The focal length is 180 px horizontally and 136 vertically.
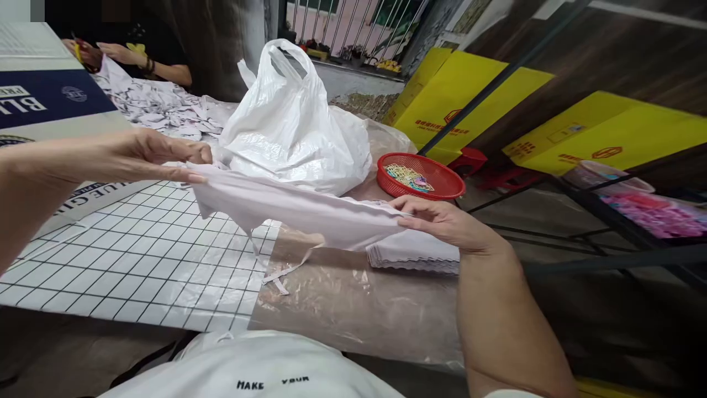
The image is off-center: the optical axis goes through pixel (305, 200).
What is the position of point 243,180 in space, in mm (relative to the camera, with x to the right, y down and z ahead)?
(-69, -29, 195)

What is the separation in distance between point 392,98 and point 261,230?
6.661ft

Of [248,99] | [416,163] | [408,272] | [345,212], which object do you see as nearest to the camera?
[345,212]

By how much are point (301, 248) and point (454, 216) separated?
1.057 ft

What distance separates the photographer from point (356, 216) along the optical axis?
0.234 metres

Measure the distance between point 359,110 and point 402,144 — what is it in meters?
1.368

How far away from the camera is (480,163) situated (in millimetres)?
1912

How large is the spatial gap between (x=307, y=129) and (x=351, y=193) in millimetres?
315

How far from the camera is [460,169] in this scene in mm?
2096

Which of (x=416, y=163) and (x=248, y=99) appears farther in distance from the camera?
(x=416, y=163)

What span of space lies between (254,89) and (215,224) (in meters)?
0.411

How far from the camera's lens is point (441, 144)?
1529 millimetres

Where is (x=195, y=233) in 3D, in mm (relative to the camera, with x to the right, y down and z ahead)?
(-267, 108, 427)

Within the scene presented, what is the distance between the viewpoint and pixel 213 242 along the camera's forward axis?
16.40 inches

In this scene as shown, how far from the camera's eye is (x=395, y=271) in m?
0.440

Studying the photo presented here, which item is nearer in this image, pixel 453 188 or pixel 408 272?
pixel 408 272

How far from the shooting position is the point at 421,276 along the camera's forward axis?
44.7cm

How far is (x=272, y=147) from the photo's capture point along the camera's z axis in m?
0.432

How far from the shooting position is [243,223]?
30.7 cm

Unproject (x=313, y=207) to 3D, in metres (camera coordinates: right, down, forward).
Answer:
(0.010, 0.013, 0.220)

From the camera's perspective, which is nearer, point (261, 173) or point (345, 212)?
point (345, 212)

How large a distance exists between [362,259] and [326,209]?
309 millimetres

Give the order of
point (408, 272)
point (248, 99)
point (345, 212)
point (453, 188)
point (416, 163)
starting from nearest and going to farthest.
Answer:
point (345, 212), point (248, 99), point (408, 272), point (453, 188), point (416, 163)
